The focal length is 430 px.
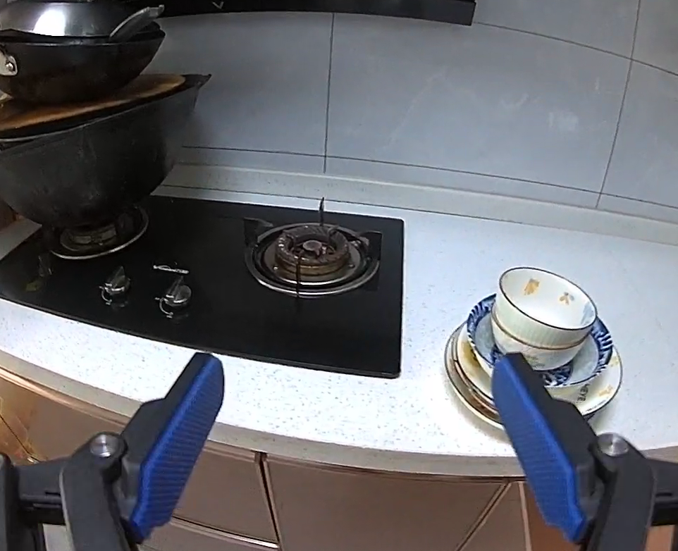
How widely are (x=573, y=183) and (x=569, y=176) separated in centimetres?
1.9

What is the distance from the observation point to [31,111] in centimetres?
43.9

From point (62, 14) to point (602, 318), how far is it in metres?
0.876

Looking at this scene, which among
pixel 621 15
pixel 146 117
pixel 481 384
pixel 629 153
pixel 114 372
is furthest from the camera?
pixel 629 153

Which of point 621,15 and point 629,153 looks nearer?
point 621,15

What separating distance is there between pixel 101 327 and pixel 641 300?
0.820 meters

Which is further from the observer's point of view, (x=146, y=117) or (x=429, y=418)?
(x=146, y=117)

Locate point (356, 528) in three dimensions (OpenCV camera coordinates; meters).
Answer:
(0.021, 0.353, 0.530)

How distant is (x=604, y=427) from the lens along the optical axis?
397 millimetres

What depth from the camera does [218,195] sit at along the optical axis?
2.728ft

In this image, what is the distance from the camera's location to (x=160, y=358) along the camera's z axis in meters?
0.468

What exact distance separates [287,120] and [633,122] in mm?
685

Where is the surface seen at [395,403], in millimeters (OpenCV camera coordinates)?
(57, 135, 439)

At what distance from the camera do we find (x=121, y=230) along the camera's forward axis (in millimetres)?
675

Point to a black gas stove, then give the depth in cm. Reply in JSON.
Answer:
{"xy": [224, 279], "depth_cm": 60.1}

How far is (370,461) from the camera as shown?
15.94 inches

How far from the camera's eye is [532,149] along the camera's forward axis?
0.737 m

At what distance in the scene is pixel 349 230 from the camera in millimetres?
723
